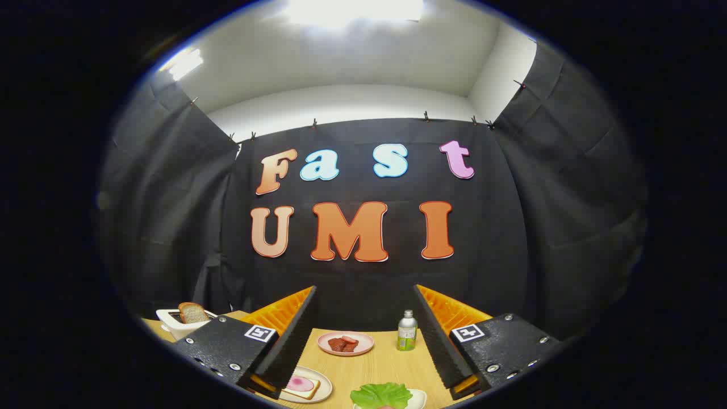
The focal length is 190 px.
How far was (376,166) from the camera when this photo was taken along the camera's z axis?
1040mm

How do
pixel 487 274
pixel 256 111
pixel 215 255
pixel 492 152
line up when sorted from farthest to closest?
1. pixel 256 111
2. pixel 492 152
3. pixel 215 255
4. pixel 487 274

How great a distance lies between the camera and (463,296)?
73.3 cm

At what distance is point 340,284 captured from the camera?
810 mm

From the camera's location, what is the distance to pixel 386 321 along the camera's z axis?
724 mm

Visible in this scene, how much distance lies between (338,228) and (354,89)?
2.169 m

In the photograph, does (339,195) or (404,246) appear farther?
(339,195)

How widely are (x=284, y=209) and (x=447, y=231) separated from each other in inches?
34.90

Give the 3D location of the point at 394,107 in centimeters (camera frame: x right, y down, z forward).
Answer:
(29.3, -134.6, 176.7)

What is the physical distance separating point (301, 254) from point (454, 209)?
0.838 m

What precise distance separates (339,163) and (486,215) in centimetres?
92.6

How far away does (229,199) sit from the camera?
42.28 inches

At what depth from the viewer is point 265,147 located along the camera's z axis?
1243 millimetres

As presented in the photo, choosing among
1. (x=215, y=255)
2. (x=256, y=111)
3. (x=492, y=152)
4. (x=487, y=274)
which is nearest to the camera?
(x=487, y=274)

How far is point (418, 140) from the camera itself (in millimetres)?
1129

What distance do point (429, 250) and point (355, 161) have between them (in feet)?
2.328

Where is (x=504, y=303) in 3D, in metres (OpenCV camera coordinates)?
(0.721, 0.556, 0.670)

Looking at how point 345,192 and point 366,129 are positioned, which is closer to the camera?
point 345,192

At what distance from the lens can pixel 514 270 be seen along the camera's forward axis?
2.373 ft

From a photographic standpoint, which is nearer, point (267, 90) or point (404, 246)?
point (404, 246)

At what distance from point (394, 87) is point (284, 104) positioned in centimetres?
147.7

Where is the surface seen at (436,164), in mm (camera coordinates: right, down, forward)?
(404, -322, 1023)

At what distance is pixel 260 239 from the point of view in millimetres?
945
